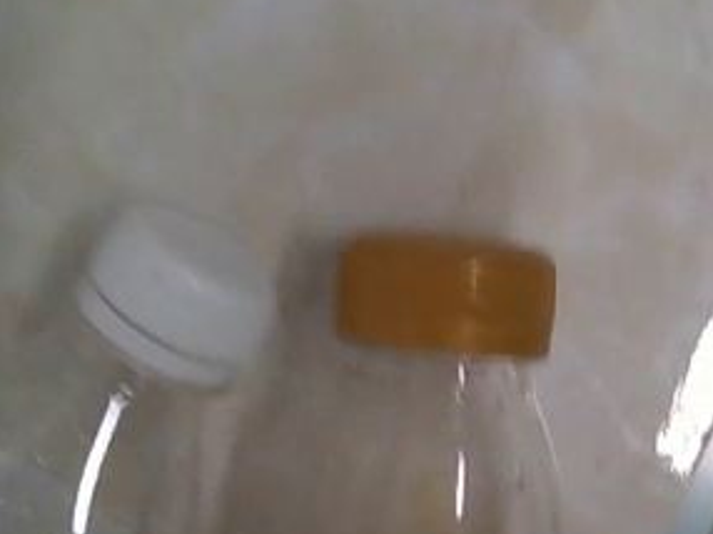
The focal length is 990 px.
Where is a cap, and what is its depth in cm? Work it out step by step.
Pixel: (422, 293)
Edge pixels: (337, 285), (555, 303)
Size in pixels = √((555 − 337)² + (303 − 285)²) = 219 px
Physical size ≈ 3.9 cm
Distance from the camera = focal length × physical size / size in pixels = 990 × 3.9 / 219 = 17.6 cm
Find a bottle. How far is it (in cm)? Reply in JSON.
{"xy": [31, 512], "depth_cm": 21.1}
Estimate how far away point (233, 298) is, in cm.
18.0
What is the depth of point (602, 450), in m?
0.214
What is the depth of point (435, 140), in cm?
19.6
